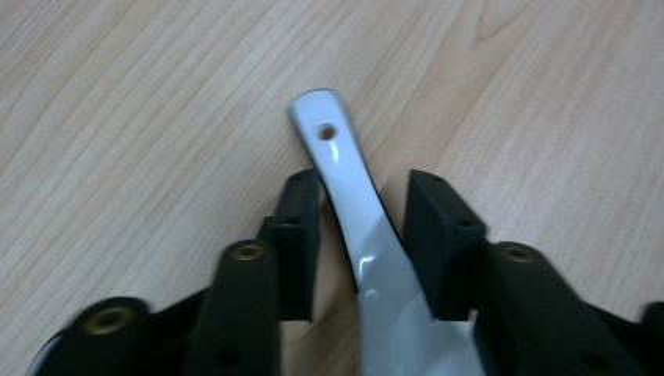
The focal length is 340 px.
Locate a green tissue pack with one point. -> I can't find the green tissue pack in this picture.
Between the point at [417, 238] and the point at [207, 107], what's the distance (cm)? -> The distance separating the point at [417, 238] and the point at [207, 107] is roughly 8.6cm.
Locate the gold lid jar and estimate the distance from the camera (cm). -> This image doesn't seem to have a gold lid jar in it.
